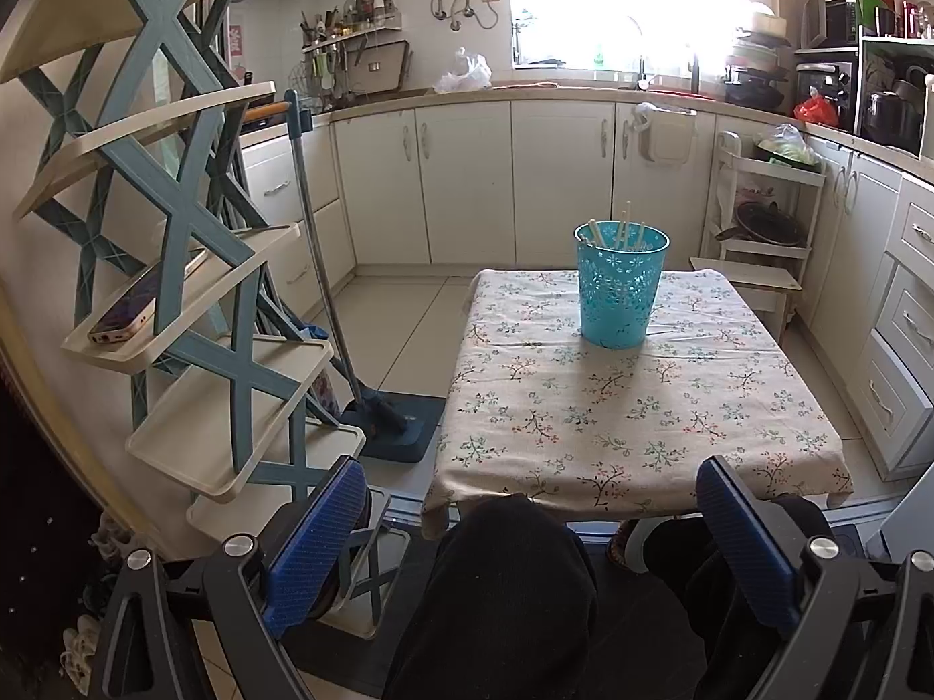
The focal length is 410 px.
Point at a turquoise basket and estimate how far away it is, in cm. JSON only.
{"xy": [618, 281], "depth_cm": 53.5}
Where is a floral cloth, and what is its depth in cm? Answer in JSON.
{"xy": [577, 426], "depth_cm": 47.4}
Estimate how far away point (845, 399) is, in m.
1.012
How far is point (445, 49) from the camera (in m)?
1.625
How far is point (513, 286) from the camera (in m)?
0.765
